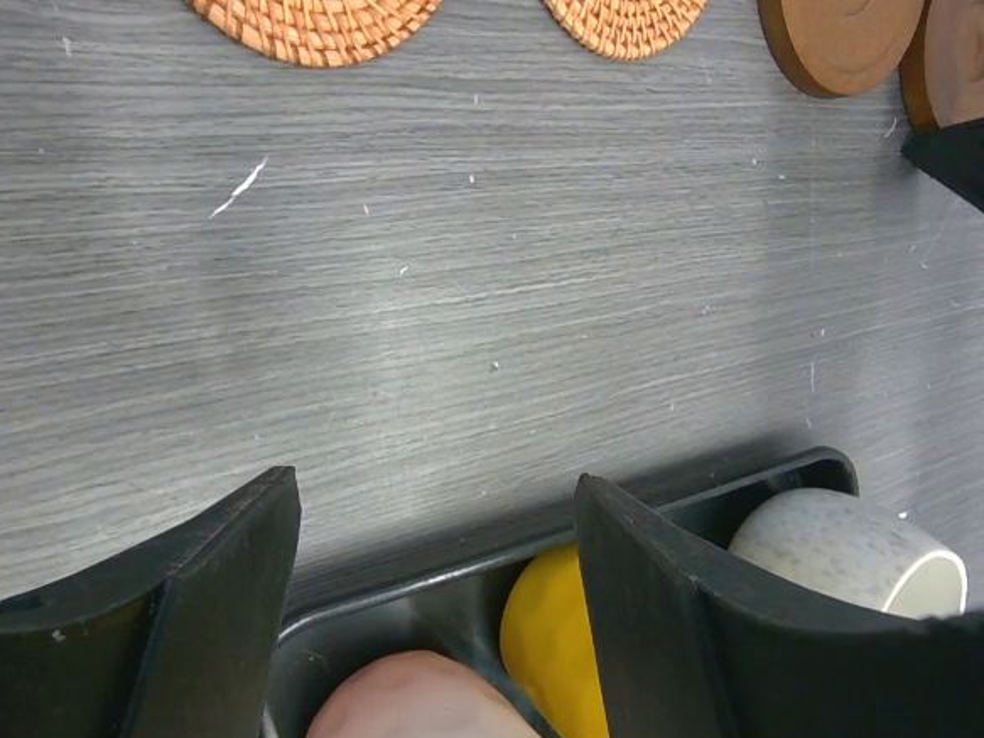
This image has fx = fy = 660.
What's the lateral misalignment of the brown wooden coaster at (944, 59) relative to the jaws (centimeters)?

26.3 cm to the right, more or less.

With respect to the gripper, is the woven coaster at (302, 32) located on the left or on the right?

I'd say left.

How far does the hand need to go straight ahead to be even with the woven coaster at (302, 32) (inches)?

Roughly 5.2 in.

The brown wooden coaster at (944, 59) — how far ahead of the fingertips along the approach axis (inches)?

Close to 10.9 in.

